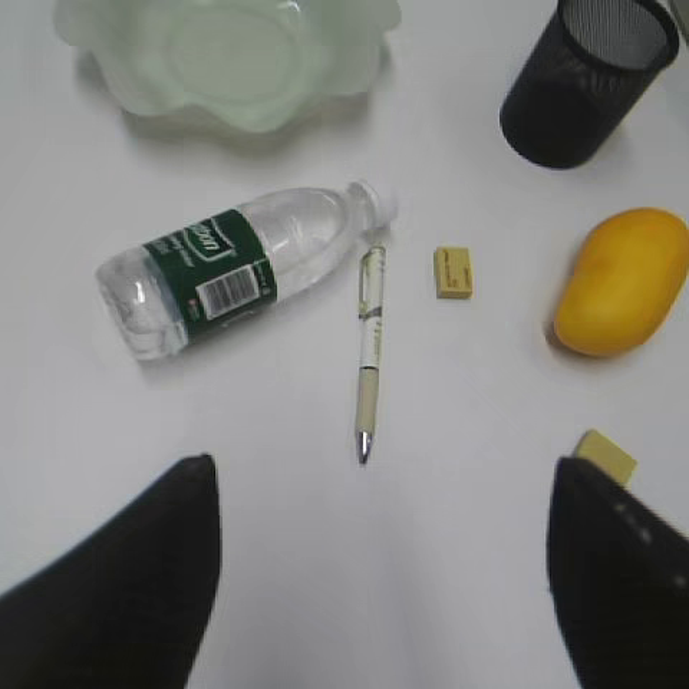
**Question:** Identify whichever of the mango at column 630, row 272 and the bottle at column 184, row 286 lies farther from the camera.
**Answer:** The mango.

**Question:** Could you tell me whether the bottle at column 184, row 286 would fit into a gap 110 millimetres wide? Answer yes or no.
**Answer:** Yes.

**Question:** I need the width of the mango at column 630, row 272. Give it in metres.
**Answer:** ~0.060 metres.

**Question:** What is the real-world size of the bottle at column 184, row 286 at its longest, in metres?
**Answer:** ~0.165 metres.

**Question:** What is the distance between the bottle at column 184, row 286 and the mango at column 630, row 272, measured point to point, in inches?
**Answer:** ~9.9 inches.

